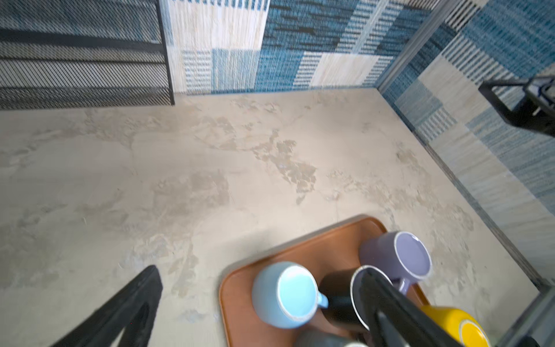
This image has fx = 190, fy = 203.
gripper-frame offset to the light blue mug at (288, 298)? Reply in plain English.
Measured from the fingertips in the gripper frame, the light blue mug at (288, 298) lies 2.9 cm right, 15.8 cm down and 8.7 cm forward.
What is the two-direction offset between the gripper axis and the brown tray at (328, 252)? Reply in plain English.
Aligning the claw with the brown tray at (328, 252) in the gripper frame takes 12.9 cm right and 23.1 cm down.
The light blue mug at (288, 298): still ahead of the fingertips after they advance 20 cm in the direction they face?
no
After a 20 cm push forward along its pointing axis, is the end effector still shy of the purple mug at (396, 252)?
no
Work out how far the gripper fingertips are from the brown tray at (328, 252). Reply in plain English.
From the end effector fingertips to the brown tray it is 34.2 cm.
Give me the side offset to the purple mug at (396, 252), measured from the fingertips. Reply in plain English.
The TCP must translate sideways to align with the purple mug at (396, 252), by 22.4 cm right.
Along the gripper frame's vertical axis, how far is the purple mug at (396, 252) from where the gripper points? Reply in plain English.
The gripper's vertical error to the purple mug at (396, 252), expressed in its own frame, is 18.0 cm down.
